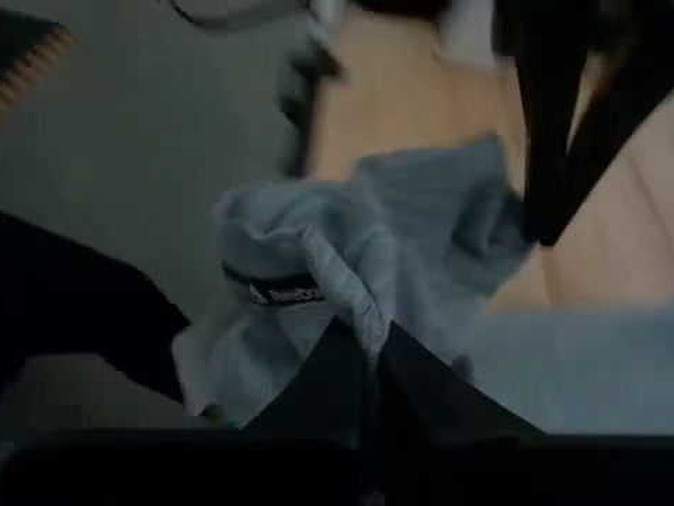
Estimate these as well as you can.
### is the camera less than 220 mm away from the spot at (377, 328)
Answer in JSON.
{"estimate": true}

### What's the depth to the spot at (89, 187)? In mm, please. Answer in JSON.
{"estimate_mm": 1302}

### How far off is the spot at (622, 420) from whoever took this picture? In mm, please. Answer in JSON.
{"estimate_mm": 307}

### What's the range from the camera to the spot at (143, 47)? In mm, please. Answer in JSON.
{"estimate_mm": 1716}

